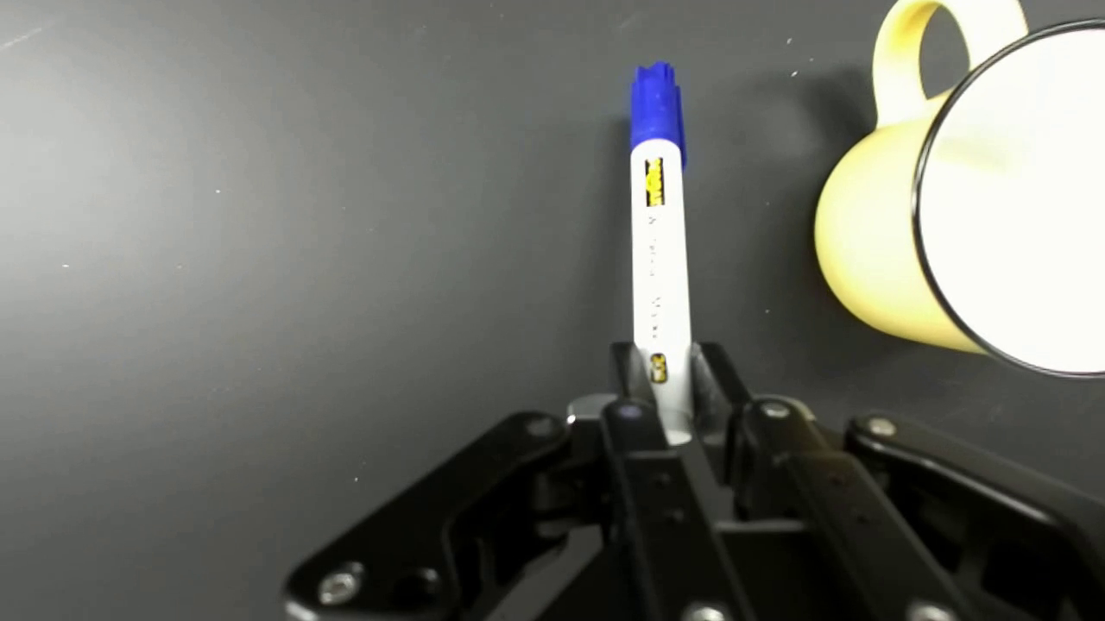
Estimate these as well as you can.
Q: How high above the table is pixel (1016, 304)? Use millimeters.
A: Its height is 82 mm.
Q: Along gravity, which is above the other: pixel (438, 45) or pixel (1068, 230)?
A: Pixel (1068, 230) is higher.
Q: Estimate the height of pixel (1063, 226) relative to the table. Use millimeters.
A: It's 86 mm up.
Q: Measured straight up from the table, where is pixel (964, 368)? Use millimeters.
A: It's 0 mm up.
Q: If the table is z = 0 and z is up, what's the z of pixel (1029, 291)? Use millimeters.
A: It's 83 mm up.
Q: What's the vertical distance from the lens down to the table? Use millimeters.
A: The camera is at 260 mm.
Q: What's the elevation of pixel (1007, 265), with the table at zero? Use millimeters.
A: Its height is 82 mm.
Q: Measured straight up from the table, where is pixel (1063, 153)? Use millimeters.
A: Its height is 88 mm.
